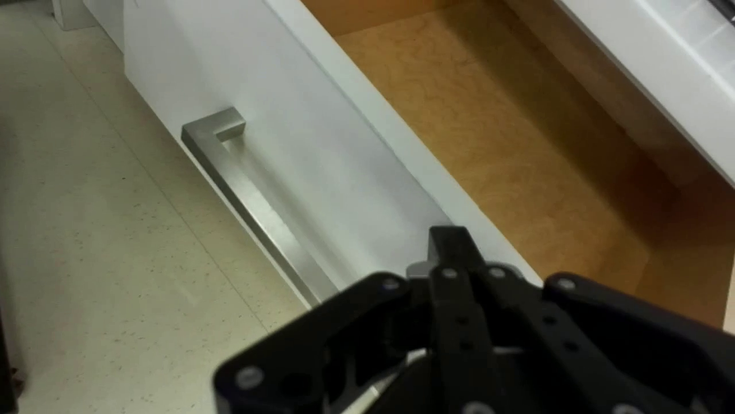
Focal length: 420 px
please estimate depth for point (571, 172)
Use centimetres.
47.8 centimetres.
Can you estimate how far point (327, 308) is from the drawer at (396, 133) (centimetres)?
9.5 centimetres.
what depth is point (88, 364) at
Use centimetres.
81.7 centimetres.
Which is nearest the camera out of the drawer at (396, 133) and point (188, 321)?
The drawer at (396, 133).
